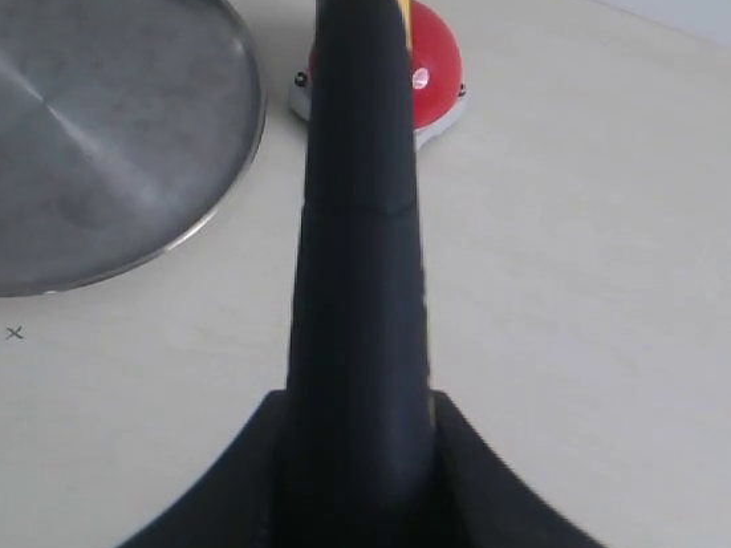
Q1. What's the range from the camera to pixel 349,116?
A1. 10.2 cm.

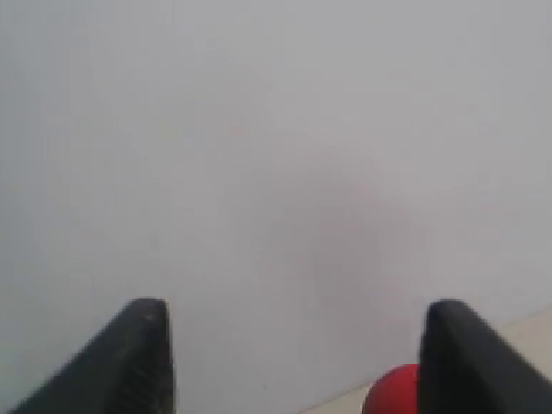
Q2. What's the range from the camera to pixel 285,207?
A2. 71.0 cm.

